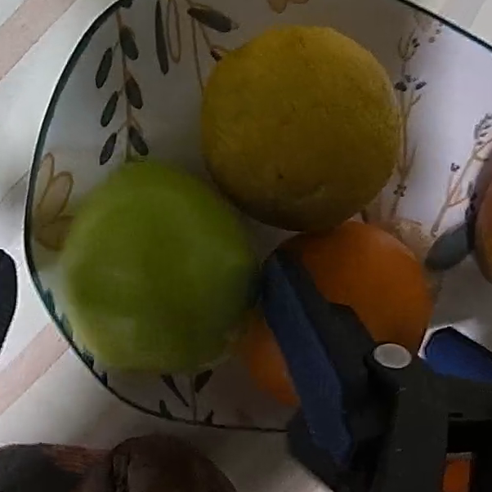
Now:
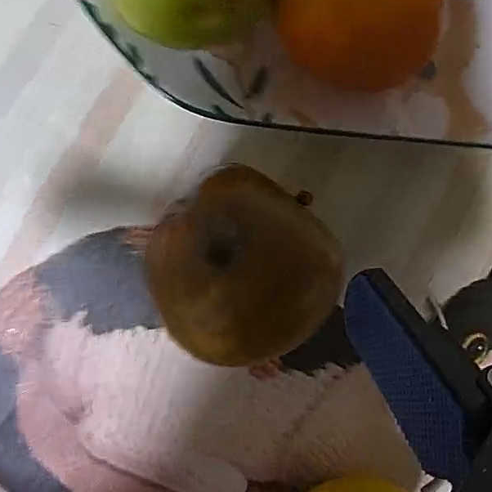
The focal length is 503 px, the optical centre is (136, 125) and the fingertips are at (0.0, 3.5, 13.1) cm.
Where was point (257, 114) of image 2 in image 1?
[200, 413]
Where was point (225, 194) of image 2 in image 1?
out of view
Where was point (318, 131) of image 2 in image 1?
[255, 429]
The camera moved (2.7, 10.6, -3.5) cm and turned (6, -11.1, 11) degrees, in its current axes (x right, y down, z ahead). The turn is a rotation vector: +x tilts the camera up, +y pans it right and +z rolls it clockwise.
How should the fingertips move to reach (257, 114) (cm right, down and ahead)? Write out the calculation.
Same point in image 1: (200, 413)
Lens distortion: too large to triangulate
Depth: about 16.4 cm
Right of the camera = (x - centre x) * depth / focal length = (257 - 136) * 16.4 / 503 = 3.9 cm
Down from the camera = (y - centre y) * depth / focal length = (114 - 125) * 16.4 / 503 = -0.4 cm
Offset = (right, down, depth) - fingertips = (3.9, -0.4, 16.4) - (0.0, 3.5, 13.1) = (3.9, -3.9, 3.3) cm
Between the fingers? no
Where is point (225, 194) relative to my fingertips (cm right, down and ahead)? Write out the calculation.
Same point in image 1: out of view, so can't triangulate
Depth: about 13.7 cm
Right of the camera = (x - centre x) * depth / focal length = (225 - 136) * 13.7 / 503 = 2.4 cm
Down from the camera = (y - centre y) * depth / focal length = (194 - 125) * 13.7 / 503 = 1.9 cm
Offset = (right, down, depth) - fingertips = (2.4, 1.9, 13.7) - (0.0, 3.5, 13.1) = (2.4, -1.6, 0.6) cm
Between the fingers? maybe
